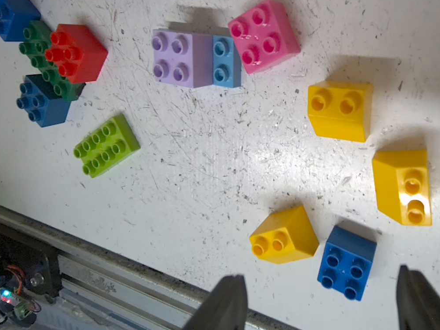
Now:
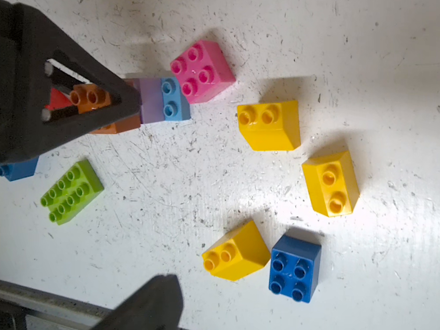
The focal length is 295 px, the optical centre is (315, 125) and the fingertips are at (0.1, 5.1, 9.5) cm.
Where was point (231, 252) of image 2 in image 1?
[284, 241]
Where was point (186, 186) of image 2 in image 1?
[231, 159]
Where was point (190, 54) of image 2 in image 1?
[254, 16]
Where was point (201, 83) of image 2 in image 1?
[265, 52]
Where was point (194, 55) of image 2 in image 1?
[260, 18]
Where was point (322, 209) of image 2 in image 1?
[394, 214]
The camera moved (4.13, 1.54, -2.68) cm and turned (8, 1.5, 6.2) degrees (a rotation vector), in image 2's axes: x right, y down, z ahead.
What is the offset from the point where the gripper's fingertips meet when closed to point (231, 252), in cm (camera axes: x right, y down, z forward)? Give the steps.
Same point in image 1: (284, 241)
Lens distortion: small
Corrected for the turn = (284, 241) rotated by (-8, -1.5, -6.2) degrees = (290, 295)
Parallax in x = 290 - 231 = 59 px
Pixels from centre = 290 - 315 = -25 px
Depth = (focal length * move right - pixels from centre * move ahead) / parallax = (295 * 4.13 - (-25) * (-2.68)) / 59 = (1218.35 - 67) / 59 = 1151.35 / 59 = 19.5 cm
Right of the camera: about -5.5 cm
Down from the camera: about 7.8 cm
Offset = (right, down, depth) - fingertips = (-5.5, 7.8, 19.5) - (0.1, 5.1, 9.5) = (-5.6, 2.7, 10.0) cm
Is that point where the fingertips would close? no
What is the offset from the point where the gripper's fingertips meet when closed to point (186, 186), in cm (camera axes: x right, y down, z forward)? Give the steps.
Same point in image 1: (231, 159)
Lens distortion: small
Corrected for the turn = (231, 159) rotated by (-8, -1.5, -6.2) degrees = (227, 212)
Parallax in x = 227 - 186 = 41 px
Pixels from centre = 227 - 315 = -88 px
Depth = (focal length * move right - pixels from centre * move ahead) / parallax = (295 * 4.13 - (-88) * (-2.68)) / 41 = (1218.35 - 235.84) / 41 = 982.51 / 41 = 24.0 cm
Right of the camera: about -10.5 cm
Down from the camera: about 4.6 cm
Offset = (right, down, depth) - fingertips = (-10.5, 4.6, 24.0) - (0.1, 5.1, 9.5) = (-10.6, -0.5, 14.5) cm
Is that point where the fingertips would close? no
